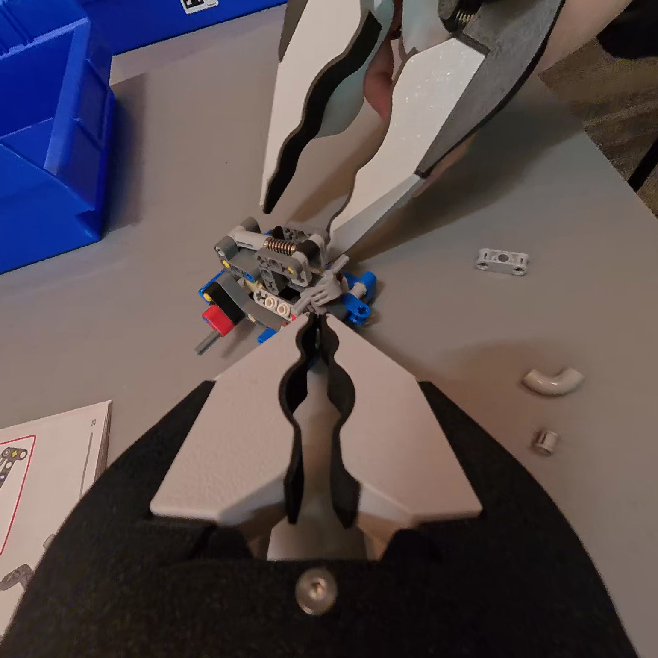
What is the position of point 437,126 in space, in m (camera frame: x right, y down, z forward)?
(0.041, -0.076, 0.138)

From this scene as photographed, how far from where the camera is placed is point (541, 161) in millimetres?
205

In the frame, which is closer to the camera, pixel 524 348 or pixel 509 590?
pixel 509 590

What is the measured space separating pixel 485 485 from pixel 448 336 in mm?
105

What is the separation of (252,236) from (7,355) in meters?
0.19

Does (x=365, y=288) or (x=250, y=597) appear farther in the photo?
(x=365, y=288)

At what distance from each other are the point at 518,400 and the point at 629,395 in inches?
1.61

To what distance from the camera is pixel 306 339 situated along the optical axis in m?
0.12

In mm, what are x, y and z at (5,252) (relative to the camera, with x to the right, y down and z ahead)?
(-223, -52, 236)

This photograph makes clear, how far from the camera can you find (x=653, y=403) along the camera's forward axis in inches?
5.41

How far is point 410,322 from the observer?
174mm

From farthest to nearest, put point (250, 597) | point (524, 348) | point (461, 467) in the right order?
point (524, 348), point (461, 467), point (250, 597)

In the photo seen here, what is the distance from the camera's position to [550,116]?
0.723 ft

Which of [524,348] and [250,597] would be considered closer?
[250,597]

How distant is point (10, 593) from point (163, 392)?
0.10 metres

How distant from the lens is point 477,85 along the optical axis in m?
0.13

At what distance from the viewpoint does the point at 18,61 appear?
0.999 ft

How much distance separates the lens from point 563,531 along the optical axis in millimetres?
60

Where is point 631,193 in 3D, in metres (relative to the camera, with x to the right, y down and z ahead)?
(0.153, -0.067, 0.184)

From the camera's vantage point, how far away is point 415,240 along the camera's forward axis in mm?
197

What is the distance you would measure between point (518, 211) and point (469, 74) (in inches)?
3.38

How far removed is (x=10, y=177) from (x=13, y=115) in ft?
0.72

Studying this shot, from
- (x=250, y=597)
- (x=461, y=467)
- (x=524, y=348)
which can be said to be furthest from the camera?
(x=524, y=348)
